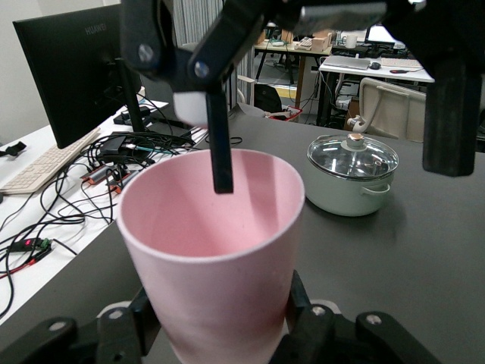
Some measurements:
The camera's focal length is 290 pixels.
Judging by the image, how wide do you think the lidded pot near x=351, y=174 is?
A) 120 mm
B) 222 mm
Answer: B
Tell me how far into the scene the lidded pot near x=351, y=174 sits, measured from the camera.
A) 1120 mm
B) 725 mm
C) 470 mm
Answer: B
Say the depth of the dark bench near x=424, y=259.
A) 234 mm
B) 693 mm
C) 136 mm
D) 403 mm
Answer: B
